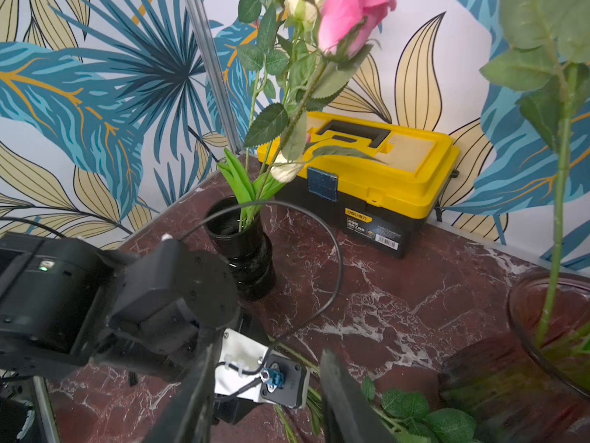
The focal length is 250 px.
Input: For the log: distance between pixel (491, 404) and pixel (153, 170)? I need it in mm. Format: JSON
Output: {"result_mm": 823}
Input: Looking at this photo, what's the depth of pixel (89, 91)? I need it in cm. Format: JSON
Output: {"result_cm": 51.6}
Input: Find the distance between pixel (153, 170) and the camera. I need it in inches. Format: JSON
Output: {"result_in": 27.8}
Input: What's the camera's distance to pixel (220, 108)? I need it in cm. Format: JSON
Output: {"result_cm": 80.5}
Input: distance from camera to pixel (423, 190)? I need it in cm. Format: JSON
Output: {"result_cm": 40.3}
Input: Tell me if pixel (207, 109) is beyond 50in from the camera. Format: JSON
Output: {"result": false}
